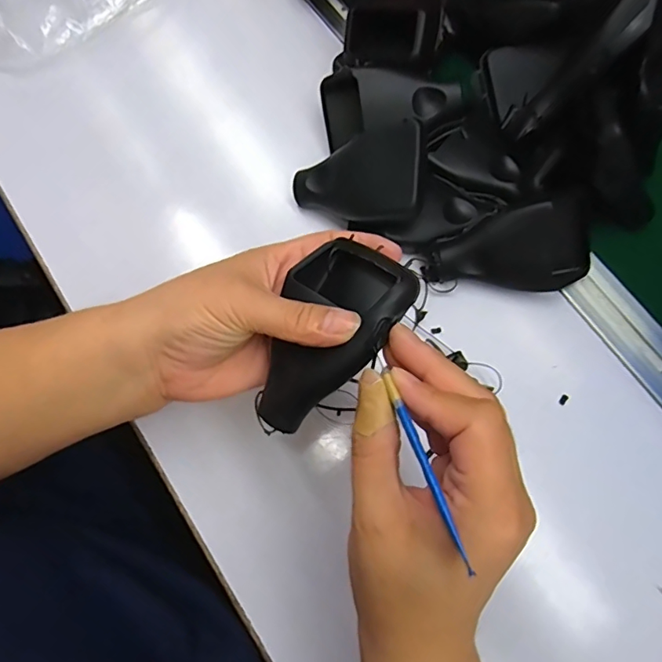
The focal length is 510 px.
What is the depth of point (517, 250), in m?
0.335
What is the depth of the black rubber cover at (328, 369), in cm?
25.8
